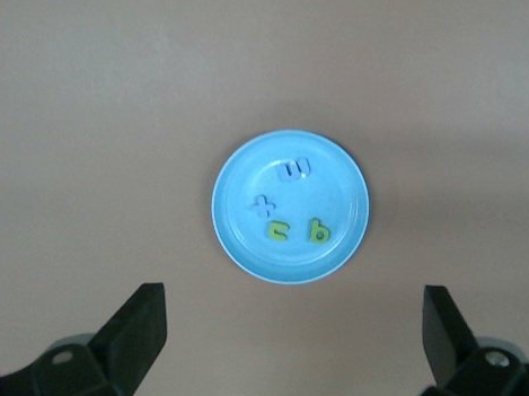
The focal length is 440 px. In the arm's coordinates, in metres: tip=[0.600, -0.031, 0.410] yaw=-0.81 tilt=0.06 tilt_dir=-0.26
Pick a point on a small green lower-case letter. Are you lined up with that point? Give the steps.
Small green lower-case letter: at (319, 232)
Spot straight below the gripper: (297, 176)
Error right in the picture ≈ 0.028 m
Error up in the picture ≈ -0.078 m
Picture right, in the arm's axes = (cos(yaw), sin(yaw)) = (cos(-0.81), sin(-0.81)) = (0.689, -0.724)
Picture up, in the arm's axes = (-sin(yaw), cos(yaw)) = (0.724, 0.689)
Move = error right × picture right + error up × picture up = 0.028 × (0.689, -0.724) + (-0.078) × (0.724, 0.689) = (-0.037, -0.074) m
Target = tip + move = (0.600, -0.031) + (-0.037, -0.074) = (0.563, -0.105) m
Distance to move = √((-0.037)² + (-0.074)²) = 0.083 m
Lined up (within 0.02 m)? 0.083 ≥ 0.02, so no
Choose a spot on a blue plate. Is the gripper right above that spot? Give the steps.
Blue plate: at (291, 191)
Spot straight below the gripper: (297, 176)
Error right in the picture ≈ -0.008 m
Error up in the picture ≈ -0.020 m
Picture right, in the arm's axes = (cos(yaw), sin(yaw)) = (cos(-0.81), sin(-0.81)) = (0.689, -0.724)
Picture up, in the arm's axes = (-sin(yaw), cos(yaw)) = (0.724, 0.689)
Move = error right × picture right + error up × picture up = -0.008 × (0.689, -0.724) + (-0.020) × (0.724, 0.689) = (-0.020, -0.008) m
Target = tip + move = (0.600, -0.031) + (-0.020, -0.008) = (0.580, -0.039) m
Distance to move = √((-0.020)² + (-0.008)²) = 0.022 m
Lined up (within 0.02 m)? 0.022 ≥ 0.02, so no
